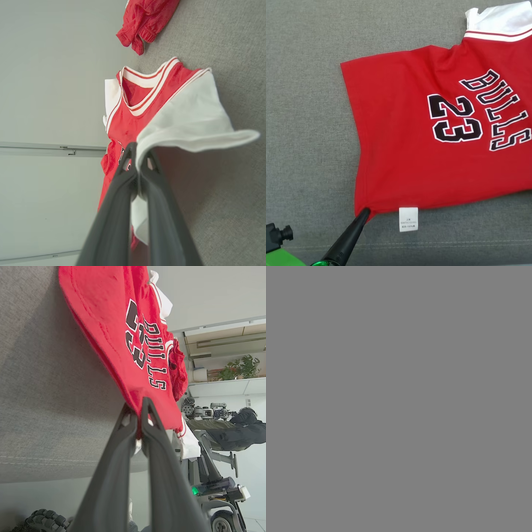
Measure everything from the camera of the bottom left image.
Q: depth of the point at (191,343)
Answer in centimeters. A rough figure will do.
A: 379 cm.
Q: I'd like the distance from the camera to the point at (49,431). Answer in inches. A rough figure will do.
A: 7 in.
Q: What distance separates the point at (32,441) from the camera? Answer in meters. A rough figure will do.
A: 0.17 m.
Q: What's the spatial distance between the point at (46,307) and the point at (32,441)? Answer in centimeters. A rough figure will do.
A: 12 cm.
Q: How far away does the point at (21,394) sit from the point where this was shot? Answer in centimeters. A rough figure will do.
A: 14 cm.
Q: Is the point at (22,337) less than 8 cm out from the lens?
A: No.
